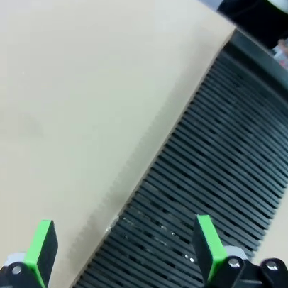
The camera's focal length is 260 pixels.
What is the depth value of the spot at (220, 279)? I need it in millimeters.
91 mm
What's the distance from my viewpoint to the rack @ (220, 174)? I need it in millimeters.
300 mm
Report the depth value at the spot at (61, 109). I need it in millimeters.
295 mm
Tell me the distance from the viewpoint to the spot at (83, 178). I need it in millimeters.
286 mm
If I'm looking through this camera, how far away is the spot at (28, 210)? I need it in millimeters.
266 mm
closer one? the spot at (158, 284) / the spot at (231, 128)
the spot at (158, 284)
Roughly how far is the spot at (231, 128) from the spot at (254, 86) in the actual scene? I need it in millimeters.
78 mm
